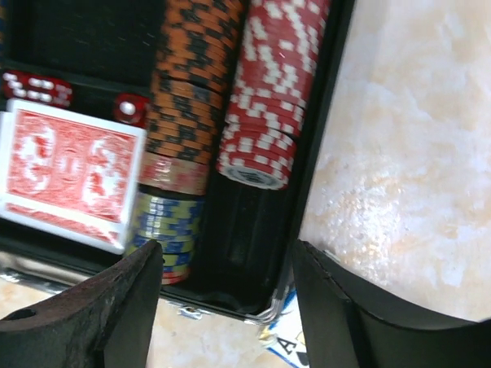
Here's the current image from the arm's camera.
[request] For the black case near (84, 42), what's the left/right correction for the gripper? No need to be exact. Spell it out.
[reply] Ninety-four millimetres to the left.
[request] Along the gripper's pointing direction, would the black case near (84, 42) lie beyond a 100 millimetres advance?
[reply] Yep.
